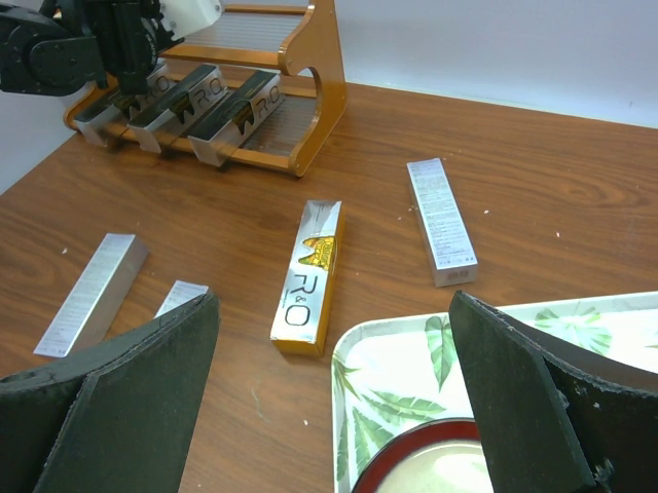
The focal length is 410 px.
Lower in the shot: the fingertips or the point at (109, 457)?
The point at (109, 457).
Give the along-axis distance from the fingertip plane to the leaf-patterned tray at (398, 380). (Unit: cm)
7.5 cm.
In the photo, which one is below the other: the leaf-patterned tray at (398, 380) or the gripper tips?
The leaf-patterned tray at (398, 380).
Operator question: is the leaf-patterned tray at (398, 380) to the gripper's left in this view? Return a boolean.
False
